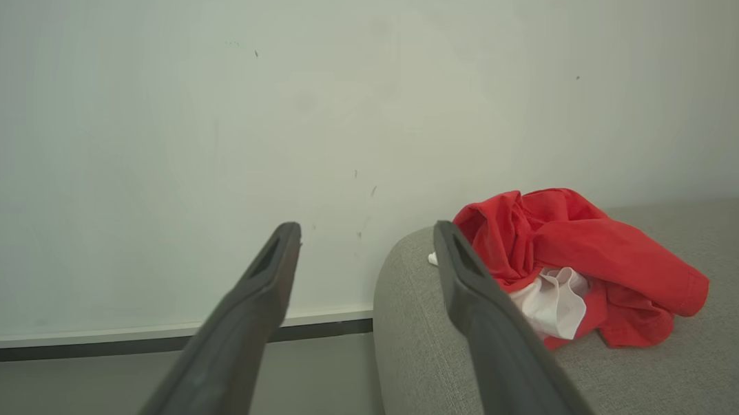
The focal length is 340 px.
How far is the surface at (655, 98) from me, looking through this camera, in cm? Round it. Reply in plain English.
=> It's 61 centimetres away.
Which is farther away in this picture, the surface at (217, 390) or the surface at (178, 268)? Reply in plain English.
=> I'd go with the surface at (178, 268).
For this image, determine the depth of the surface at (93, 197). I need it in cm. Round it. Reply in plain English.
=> About 60 centimetres.
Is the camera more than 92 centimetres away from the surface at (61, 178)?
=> nope
